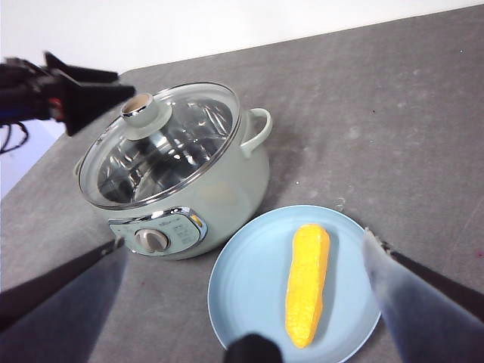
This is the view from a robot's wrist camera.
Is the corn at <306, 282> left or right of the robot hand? right
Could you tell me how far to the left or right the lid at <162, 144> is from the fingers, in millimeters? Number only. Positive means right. -131
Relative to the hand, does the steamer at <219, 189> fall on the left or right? left
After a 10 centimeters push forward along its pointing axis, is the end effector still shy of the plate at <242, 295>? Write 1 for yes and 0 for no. 1
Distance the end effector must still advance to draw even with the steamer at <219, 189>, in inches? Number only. 10.0
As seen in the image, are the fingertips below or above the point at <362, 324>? above
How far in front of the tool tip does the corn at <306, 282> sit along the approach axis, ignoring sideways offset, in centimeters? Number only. 17.5
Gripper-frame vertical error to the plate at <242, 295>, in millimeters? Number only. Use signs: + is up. -201
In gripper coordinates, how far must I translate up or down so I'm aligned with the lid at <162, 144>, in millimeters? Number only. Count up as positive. -66
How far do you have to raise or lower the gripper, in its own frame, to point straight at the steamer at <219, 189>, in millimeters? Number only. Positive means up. -82
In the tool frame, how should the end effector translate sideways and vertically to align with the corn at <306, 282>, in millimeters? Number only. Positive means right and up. 61, -153
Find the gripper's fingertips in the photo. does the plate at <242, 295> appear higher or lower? lower
